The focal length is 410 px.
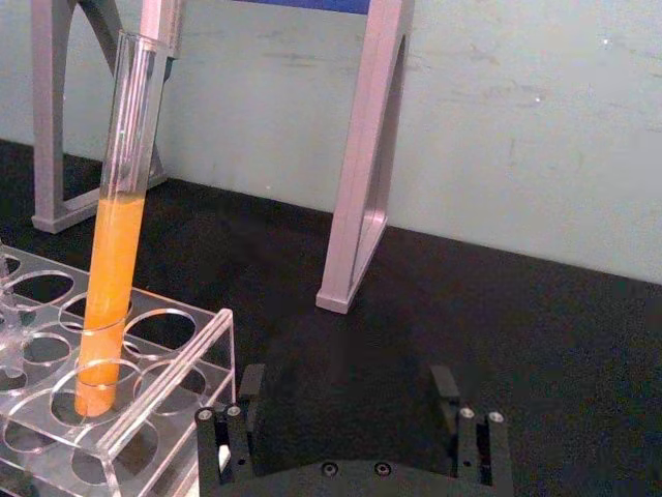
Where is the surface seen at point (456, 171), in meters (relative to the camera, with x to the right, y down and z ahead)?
(0.132, -0.080, 0.418)

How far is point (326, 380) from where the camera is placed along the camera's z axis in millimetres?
257

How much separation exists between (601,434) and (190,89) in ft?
1.602

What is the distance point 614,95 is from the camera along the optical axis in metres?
0.352

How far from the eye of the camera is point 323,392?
0.812 feet

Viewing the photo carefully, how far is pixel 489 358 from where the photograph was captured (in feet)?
0.942

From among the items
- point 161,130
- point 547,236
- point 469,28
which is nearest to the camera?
point 469,28

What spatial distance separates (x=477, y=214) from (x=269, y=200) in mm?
237

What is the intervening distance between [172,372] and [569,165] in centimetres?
39.2

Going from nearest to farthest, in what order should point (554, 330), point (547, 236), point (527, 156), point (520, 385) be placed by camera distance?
point (520, 385) → point (554, 330) → point (527, 156) → point (547, 236)

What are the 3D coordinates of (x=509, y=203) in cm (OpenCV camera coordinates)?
(18.6, -4.7, 41.6)

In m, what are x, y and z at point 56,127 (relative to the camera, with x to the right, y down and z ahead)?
(-0.235, -0.104, 0.348)

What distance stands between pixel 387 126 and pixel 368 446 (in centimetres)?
25.5

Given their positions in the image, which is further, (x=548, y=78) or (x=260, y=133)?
(x=260, y=133)

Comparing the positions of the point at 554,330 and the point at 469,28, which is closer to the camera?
the point at 554,330

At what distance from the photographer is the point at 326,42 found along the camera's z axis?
401 mm

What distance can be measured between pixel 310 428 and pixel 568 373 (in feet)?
0.614

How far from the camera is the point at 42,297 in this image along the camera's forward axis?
29.3 cm

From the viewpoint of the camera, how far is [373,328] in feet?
0.995

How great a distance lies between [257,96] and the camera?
44.5 cm

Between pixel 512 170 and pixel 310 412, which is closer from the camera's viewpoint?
pixel 310 412

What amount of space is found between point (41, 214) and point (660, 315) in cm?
56.4

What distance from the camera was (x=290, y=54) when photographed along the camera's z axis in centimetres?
41.6
